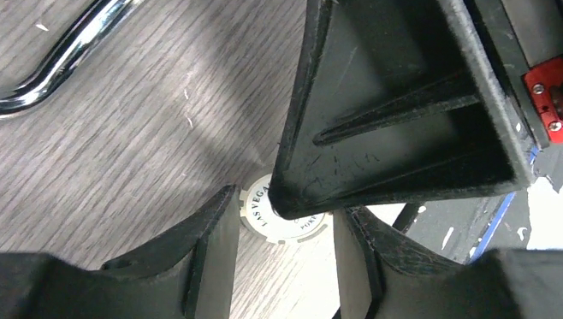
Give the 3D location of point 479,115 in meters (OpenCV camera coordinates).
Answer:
(0.049, -0.011, 0.089)

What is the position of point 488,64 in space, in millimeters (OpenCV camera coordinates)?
(41, -19, 71)

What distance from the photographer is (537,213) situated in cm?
25.1

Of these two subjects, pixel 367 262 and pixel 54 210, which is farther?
pixel 54 210

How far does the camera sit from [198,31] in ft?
0.461

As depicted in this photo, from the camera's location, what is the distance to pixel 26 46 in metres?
0.118

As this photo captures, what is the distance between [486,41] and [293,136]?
5.8 cm

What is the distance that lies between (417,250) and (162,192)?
9.7 cm

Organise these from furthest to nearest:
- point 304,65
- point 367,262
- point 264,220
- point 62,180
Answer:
1. point 264,220
2. point 62,180
3. point 304,65
4. point 367,262

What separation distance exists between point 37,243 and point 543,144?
0.151 meters

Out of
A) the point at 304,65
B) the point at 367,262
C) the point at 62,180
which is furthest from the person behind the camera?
the point at 62,180

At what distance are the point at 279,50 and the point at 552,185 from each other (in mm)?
227

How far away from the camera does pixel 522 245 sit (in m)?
0.246

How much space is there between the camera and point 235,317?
16.2cm

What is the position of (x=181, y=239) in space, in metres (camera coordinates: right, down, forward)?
(-0.024, 0.019, 0.091)

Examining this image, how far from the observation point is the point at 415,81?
0.301 ft

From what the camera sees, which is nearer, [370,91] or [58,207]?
[370,91]

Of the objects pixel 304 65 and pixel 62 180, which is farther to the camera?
pixel 62 180

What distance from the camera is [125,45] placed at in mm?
130

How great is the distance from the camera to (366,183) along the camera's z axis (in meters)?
0.112

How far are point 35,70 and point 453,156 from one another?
4.99 inches

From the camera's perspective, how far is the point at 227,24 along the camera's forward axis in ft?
0.476

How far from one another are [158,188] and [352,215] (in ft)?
0.247
